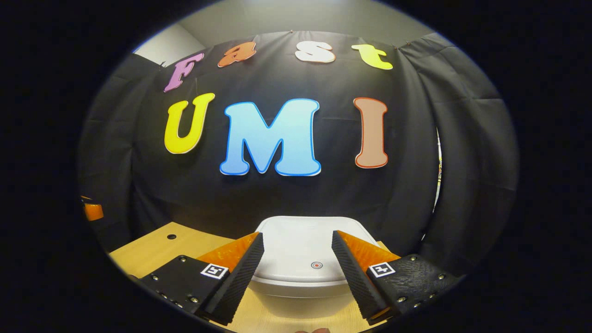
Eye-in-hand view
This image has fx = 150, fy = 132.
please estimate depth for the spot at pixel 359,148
Somewhere near 0.502 meters.
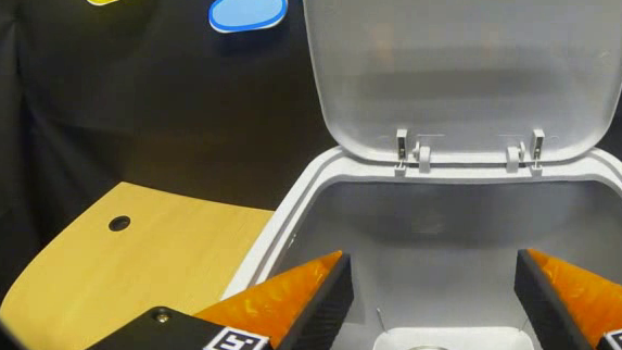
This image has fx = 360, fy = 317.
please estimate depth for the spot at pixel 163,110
Somewhere near 0.578 meters.
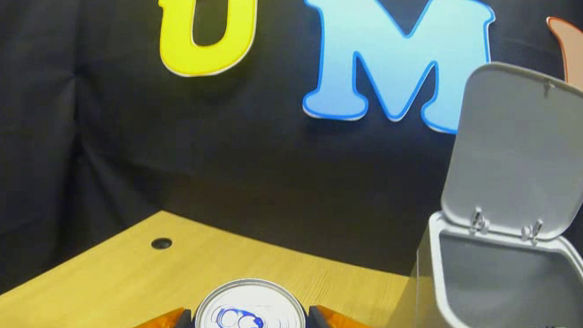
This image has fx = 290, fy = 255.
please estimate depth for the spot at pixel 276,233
Somewhere near 0.656 meters.
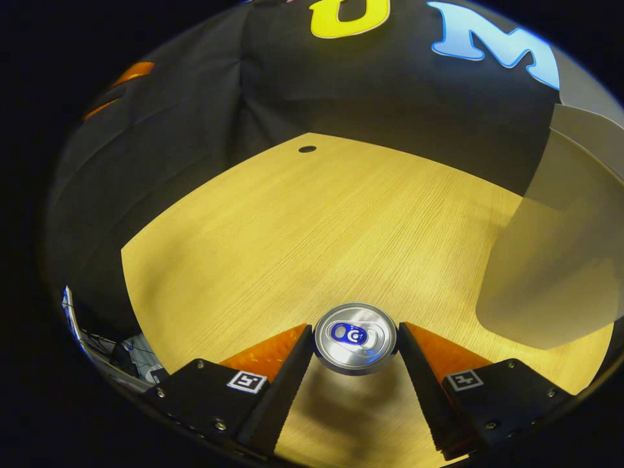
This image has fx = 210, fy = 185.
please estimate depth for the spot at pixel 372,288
Somewhere near 0.247 meters.
